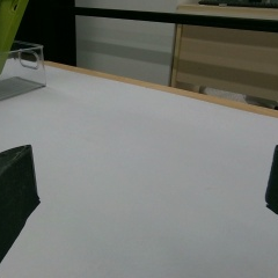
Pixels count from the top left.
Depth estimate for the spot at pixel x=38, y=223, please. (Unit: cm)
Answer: 19.5 centimeters.
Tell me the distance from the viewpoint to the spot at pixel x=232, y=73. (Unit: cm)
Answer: 142.2 centimeters.
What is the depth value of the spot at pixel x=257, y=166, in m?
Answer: 0.279 meters.
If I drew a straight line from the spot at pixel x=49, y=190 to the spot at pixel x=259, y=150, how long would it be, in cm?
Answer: 24.6 centimeters.
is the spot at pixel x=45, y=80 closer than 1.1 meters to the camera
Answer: Yes.
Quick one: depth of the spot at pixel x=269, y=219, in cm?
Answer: 21.3 centimeters.
